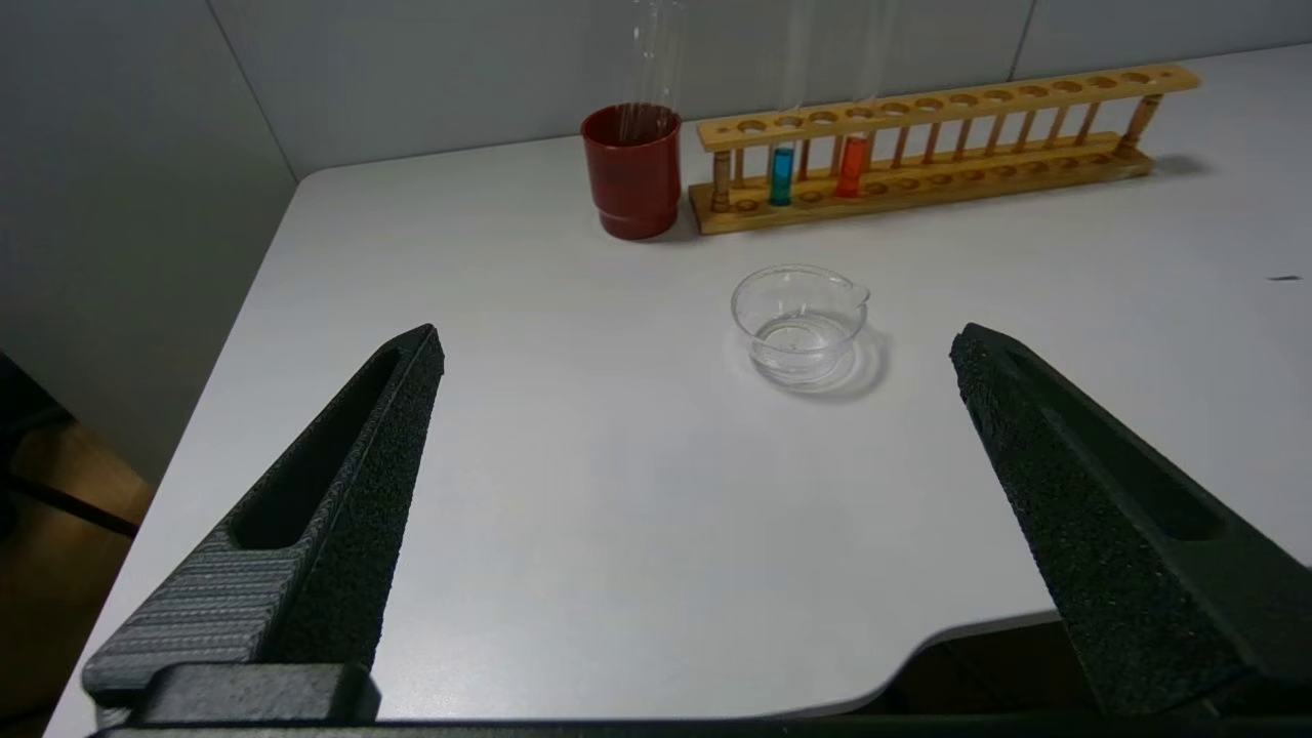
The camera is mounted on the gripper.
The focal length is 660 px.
Prompt: How wide does the hand have to open to take the dark red cup near (630,155)?
Response: ~2.9 inches.

Prompt: wondering how long the dark red cup near (630,155) is
Response: ~4.4 inches.

Prompt: Distance, the dark red cup near (630,155) to the blue tube near (781,172)?
Response: ~5.1 inches.

Prompt: What's the camera depth reading for the dark red cup near (630,155)?
Response: ~20.2 inches.

